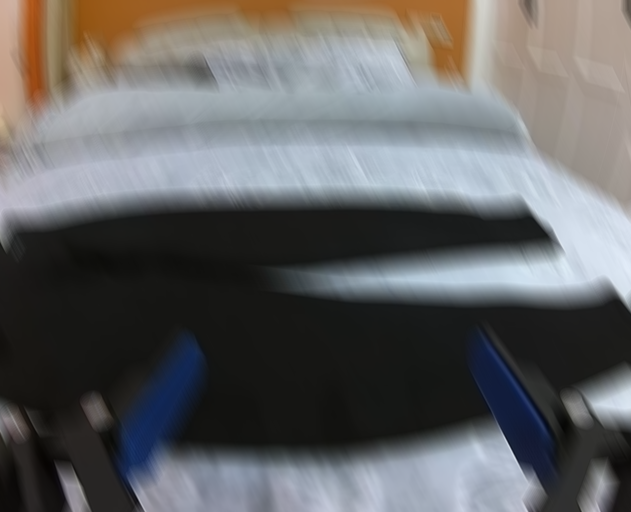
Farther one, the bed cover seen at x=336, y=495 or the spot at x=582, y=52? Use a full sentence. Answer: Ranking the bed cover seen at x=336, y=495 and the spot at x=582, y=52 by depth, the farther comes out as the spot at x=582, y=52.
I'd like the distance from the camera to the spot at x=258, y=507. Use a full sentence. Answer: The distance from the camera to the spot at x=258, y=507 comes out to 16.6cm.
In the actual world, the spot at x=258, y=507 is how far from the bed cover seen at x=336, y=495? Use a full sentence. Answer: In the real scene, the spot at x=258, y=507 and the bed cover seen at x=336, y=495 are separated by 5.0cm, point to point.
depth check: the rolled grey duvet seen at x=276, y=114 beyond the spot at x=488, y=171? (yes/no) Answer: yes
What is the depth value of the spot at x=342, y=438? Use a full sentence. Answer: The distance from the camera to the spot at x=342, y=438 comes out to 20.5cm.
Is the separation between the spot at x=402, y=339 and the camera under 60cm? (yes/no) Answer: yes
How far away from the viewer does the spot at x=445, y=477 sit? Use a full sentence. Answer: Relative to the camera, the spot at x=445, y=477 sits at a depth of 17.6cm.
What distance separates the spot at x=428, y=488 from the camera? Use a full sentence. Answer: The distance from the camera to the spot at x=428, y=488 is 17.2cm.
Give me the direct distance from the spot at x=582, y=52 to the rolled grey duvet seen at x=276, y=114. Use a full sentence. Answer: The actual distance between the spot at x=582, y=52 and the rolled grey duvet seen at x=276, y=114 is close to 149.0cm.
